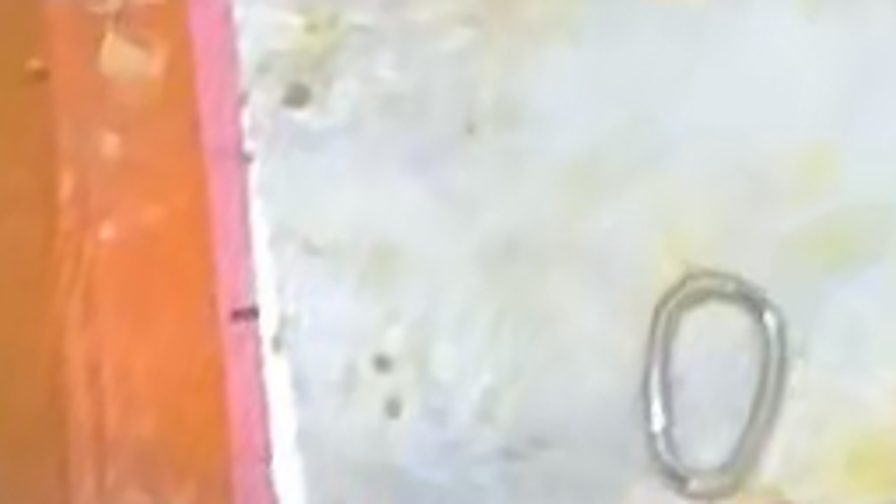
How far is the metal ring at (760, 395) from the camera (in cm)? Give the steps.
Opposite edges: (729, 271), (697, 501)
True span ≈ 3.4 cm
Span in the image = √((729 - 697)² + (501 - 271)²) = 232 px
Focal length ≈ 2110 px
Depth = focal length · true span / span in the image = 2110 · 3.4 / 232 = 30.9 cm
